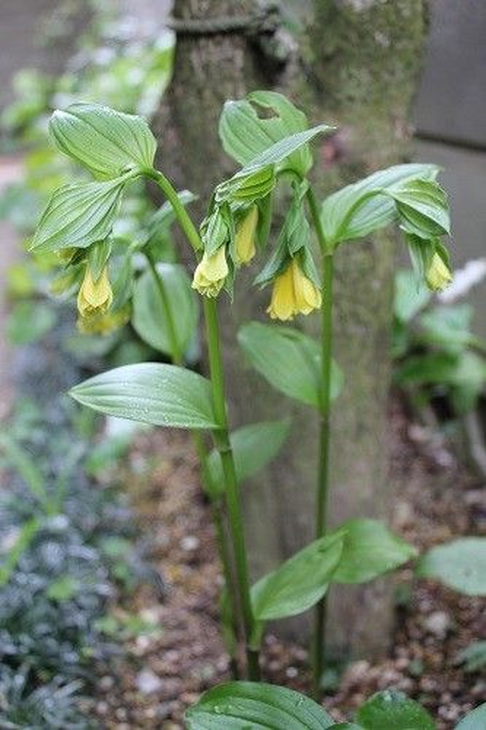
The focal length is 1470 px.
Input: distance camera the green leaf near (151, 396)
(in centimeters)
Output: 103.5
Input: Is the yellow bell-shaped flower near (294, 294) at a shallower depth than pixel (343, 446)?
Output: yes
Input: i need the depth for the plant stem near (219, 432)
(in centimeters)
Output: 108.1
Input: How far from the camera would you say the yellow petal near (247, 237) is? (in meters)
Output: 0.988
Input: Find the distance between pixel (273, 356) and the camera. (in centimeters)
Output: 117.0
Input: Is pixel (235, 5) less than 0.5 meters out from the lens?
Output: no
